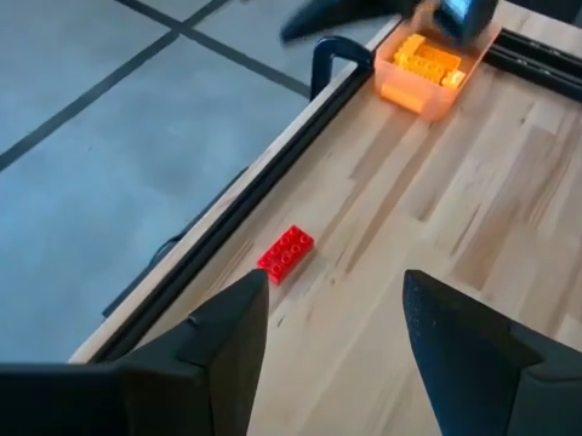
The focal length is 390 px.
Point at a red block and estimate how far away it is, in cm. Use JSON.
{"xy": [292, 247], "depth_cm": 43.3}
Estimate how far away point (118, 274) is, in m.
1.34
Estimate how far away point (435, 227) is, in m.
0.47
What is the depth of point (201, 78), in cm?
182.4
